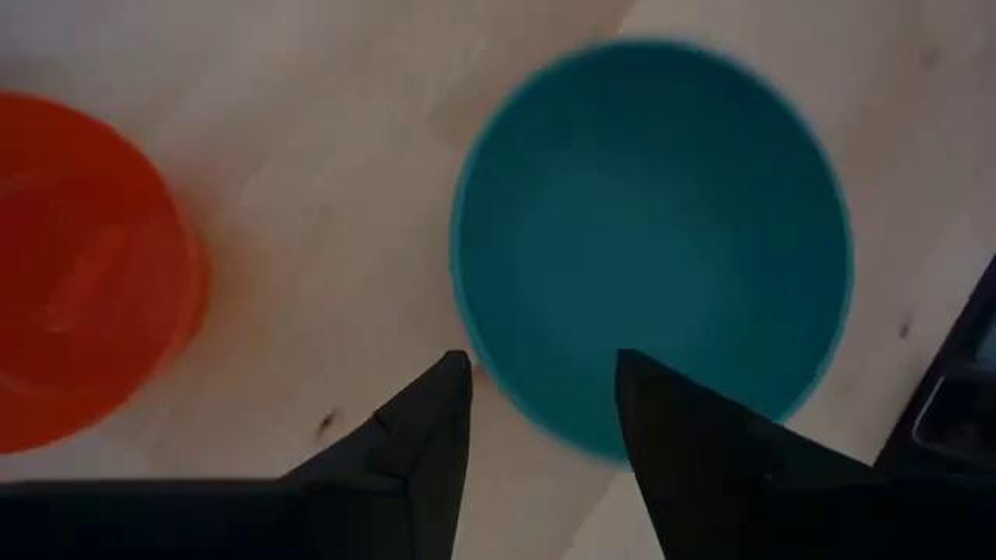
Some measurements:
Prompt: Would the part of the blue bowl @ <651, 231> be in the half of this photo touching the neighbouring image if the neighbour went on the left?
A: no
B: yes
Response: A

Prompt: Suppose the blue bowl @ <651, 231> gets bumped rightward in the photo. Does that move it toward the centre?
A: yes
B: no
Response: B

